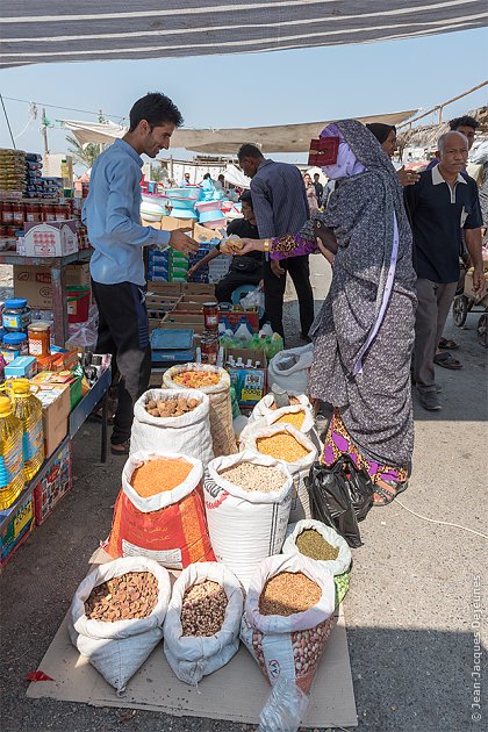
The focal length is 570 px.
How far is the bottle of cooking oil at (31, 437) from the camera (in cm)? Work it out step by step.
Edges: (14, 378), (34, 476)
Actual size ~ 38.6 cm
Size in the image = sqrt((34 - 14)**2 + (476 - 378)**2) = 100 px
Depth = focal length * actual size / size in the image = 570 * 38.6 / 100 = 220.0 cm
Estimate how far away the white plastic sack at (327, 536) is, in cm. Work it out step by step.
Edges: (287, 531), (351, 560)
Actual size ~ 31.2 cm
Size in the image = sqrt((351 - 287)**2 + (560 - 531)**2) = 70 px
Depth = focal length * actual size / size in the image = 570 * 31.2 / 70 = 254.1 cm
